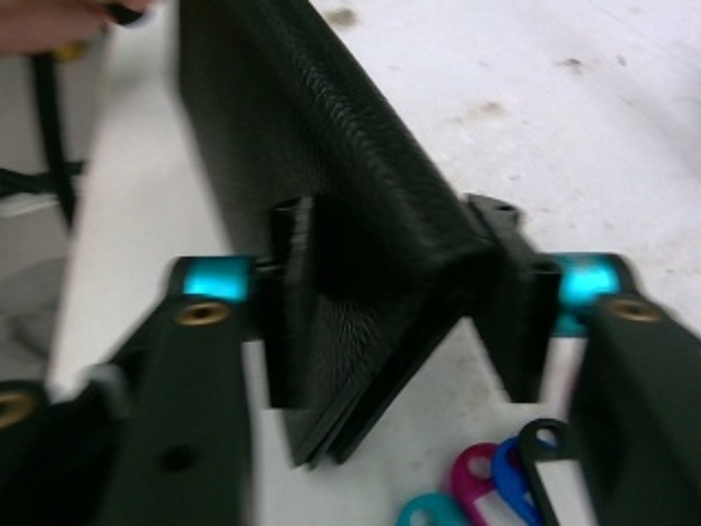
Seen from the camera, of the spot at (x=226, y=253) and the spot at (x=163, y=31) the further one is the spot at (x=163, y=31).
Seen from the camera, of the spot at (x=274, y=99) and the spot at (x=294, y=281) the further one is the spot at (x=274, y=99).
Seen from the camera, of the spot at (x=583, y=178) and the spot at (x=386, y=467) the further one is the spot at (x=583, y=178).
